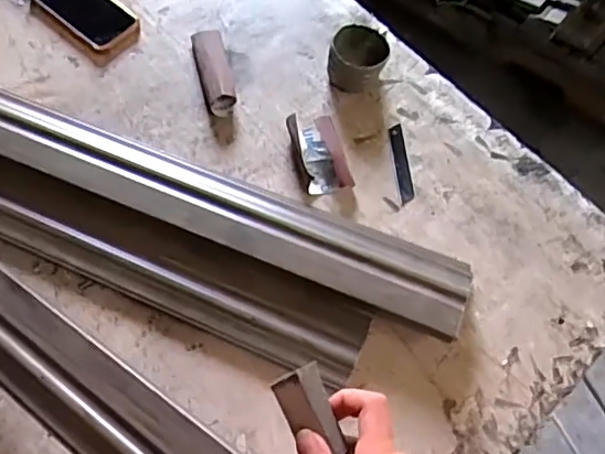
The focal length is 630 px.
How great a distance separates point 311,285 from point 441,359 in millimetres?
148

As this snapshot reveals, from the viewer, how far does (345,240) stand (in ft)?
2.085

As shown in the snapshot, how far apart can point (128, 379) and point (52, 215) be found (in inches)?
9.92

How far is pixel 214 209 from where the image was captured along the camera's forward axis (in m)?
0.637

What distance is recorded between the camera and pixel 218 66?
0.737 metres

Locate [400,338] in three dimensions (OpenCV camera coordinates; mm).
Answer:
(98, 113, 634)

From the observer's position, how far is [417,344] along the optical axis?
63.2 centimetres

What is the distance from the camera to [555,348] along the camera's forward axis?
63.9 cm

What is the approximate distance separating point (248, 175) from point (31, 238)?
0.777ft

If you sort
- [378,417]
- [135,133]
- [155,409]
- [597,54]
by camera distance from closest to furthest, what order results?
[378,417] < [155,409] < [135,133] < [597,54]

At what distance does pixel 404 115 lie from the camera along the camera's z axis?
755mm

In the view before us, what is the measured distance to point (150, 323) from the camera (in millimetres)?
627

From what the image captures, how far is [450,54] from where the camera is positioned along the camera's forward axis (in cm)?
209.2

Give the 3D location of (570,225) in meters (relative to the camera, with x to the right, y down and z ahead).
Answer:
(0.299, -0.002, 0.704)

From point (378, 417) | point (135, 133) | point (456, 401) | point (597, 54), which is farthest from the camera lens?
point (597, 54)

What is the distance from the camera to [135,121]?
72.6 centimetres

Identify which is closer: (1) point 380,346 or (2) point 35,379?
(2) point 35,379

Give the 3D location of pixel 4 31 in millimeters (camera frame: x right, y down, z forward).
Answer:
(-366, -241, 775)

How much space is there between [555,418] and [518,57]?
106.1 centimetres

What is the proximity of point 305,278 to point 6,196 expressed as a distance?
325 millimetres

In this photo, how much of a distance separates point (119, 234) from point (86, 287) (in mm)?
63

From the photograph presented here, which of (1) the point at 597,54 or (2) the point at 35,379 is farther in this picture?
(1) the point at 597,54

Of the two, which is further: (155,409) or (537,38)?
(537,38)
